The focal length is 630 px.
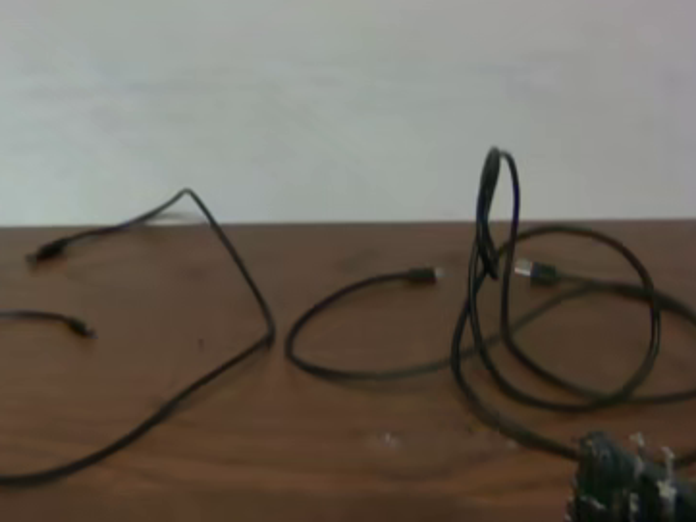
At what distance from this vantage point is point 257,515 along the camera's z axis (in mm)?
308

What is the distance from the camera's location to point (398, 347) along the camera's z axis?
435 mm

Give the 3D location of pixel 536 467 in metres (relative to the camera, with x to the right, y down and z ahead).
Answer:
(0.097, 0.109, 0.344)

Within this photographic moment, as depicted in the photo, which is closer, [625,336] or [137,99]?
[625,336]

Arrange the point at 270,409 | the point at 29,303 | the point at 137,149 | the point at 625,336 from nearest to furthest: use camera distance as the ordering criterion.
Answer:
the point at 270,409 < the point at 625,336 < the point at 29,303 < the point at 137,149

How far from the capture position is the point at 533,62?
56.4 cm

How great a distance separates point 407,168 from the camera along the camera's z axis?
601 millimetres

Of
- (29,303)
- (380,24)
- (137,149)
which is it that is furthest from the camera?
(137,149)

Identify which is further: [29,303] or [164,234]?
[164,234]

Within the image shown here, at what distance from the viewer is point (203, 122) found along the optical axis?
576 millimetres

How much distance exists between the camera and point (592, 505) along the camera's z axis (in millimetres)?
90

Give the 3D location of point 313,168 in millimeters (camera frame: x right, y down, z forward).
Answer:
(-35, -87, 599)

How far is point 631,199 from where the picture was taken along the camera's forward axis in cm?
61.7

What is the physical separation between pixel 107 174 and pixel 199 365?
0.905ft

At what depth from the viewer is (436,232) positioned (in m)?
0.597

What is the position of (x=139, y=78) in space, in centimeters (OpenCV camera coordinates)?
(-19.1, -16.8, 55.5)

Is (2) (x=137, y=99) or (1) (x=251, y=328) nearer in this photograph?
(1) (x=251, y=328)

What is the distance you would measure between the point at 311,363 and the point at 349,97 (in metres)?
0.265

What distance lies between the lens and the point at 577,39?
1.825 feet

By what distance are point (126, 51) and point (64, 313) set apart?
9.62 inches

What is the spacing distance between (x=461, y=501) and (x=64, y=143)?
48.2 cm

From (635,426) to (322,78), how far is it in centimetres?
36.5

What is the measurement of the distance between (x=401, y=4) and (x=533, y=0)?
10.4 centimetres
